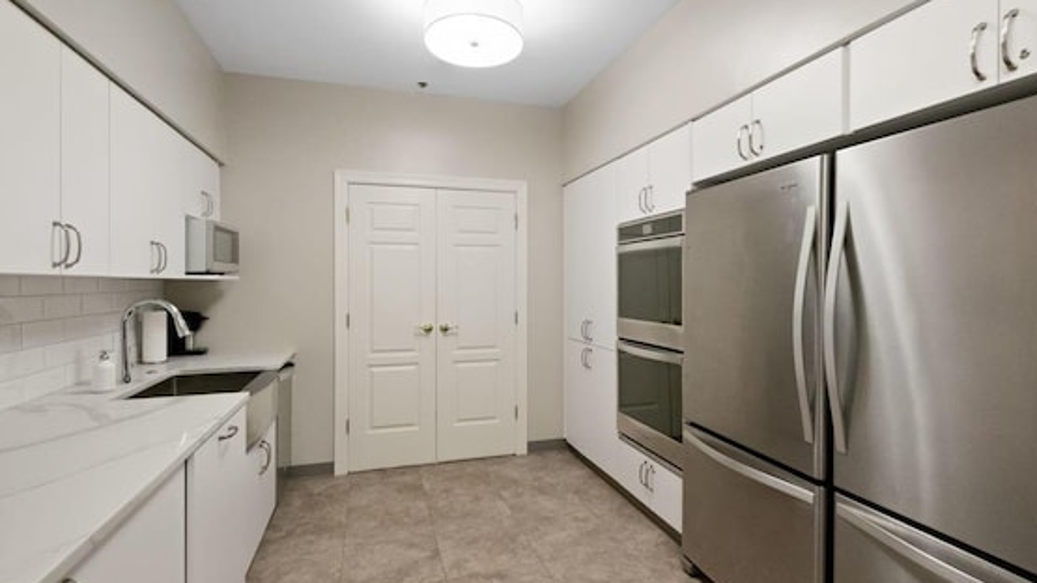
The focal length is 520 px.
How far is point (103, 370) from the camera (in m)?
2.057
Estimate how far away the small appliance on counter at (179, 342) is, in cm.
318.0
